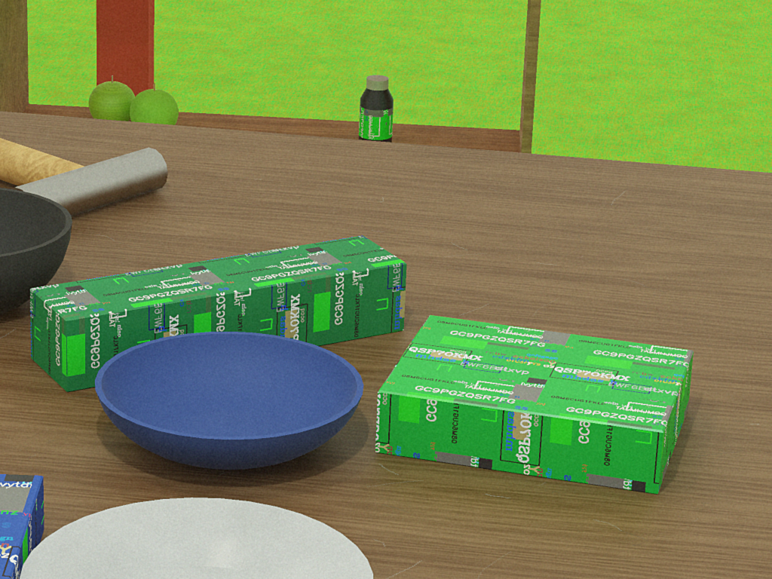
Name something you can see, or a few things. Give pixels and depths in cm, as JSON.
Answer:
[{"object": "hammer", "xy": [81, 180], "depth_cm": 141.3}, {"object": "box", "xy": [536, 403], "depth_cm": 111.1}]

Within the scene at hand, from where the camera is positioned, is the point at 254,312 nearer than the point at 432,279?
Yes

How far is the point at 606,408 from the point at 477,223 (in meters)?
0.347

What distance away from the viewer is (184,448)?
107.2cm

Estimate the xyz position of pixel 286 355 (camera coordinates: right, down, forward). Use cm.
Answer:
(-5.0, 3.3, 117.6)

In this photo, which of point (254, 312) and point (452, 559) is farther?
point (254, 312)

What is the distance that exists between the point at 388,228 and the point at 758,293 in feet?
0.747

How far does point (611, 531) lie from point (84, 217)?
1.577 ft

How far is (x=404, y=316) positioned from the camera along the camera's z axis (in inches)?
50.98

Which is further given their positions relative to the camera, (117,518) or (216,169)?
(216,169)

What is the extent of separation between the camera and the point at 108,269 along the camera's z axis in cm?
134.3

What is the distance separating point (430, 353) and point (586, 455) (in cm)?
10.4

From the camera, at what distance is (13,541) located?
97.4 cm

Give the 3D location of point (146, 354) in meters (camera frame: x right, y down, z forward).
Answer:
(-0.118, 0.032, 1.162)

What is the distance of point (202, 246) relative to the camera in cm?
138.4

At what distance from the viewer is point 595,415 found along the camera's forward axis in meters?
1.101

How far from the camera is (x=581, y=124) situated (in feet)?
13.947

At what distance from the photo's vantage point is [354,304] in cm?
125.2
